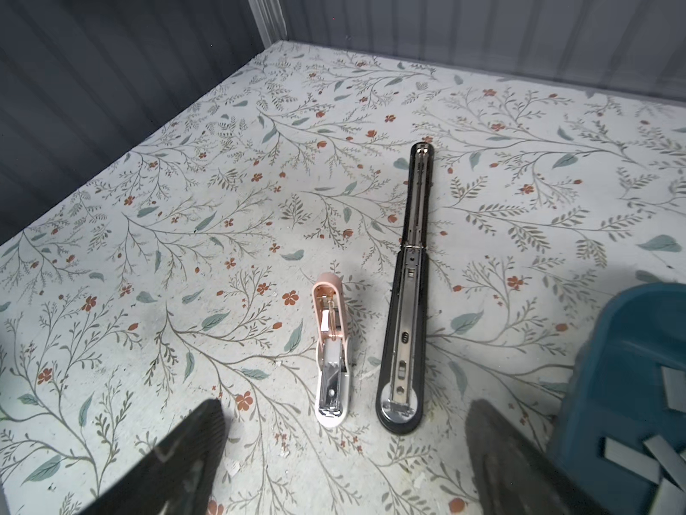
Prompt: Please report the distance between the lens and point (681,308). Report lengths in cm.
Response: 18.2 cm

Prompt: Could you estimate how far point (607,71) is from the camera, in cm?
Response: 38.5 cm

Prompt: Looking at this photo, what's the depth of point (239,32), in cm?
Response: 64.0 cm

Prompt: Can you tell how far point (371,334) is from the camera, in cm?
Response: 26.7 cm

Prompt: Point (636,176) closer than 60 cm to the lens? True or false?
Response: True

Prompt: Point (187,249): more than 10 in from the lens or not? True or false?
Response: True

